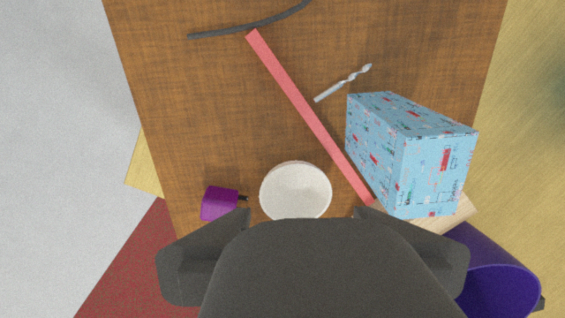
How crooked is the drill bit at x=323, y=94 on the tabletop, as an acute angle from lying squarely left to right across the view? 33°
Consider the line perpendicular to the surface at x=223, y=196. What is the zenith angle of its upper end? 89°
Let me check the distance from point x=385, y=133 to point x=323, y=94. 117mm
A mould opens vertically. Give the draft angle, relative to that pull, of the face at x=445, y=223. 90°
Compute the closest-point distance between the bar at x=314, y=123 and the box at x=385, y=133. 6mm
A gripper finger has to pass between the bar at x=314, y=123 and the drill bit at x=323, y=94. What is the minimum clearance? 8mm
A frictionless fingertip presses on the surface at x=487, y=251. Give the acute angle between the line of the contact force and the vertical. 87°
